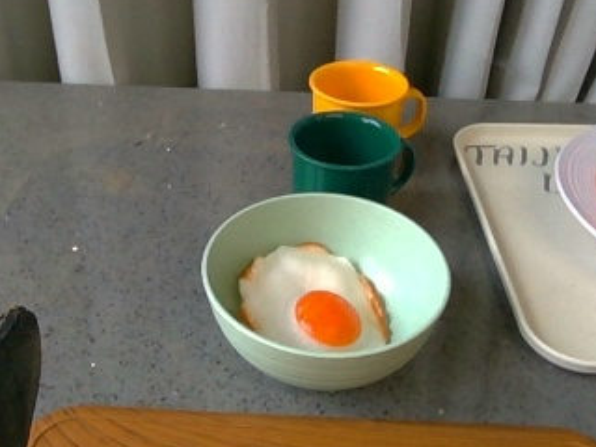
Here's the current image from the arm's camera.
distance from camera to the surface at (243, 261) - 428 millimetres
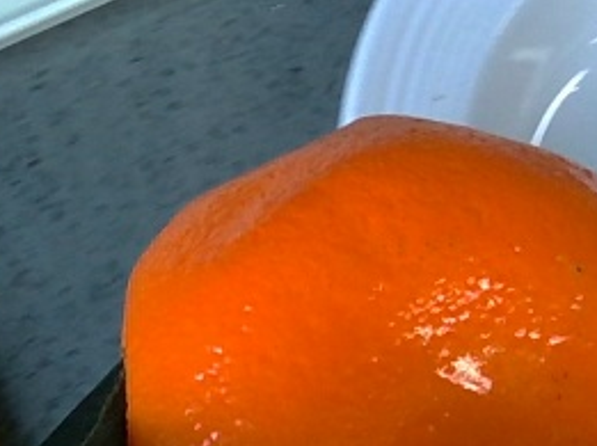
distance from camera to the surface at (584, 74) - 238 millimetres
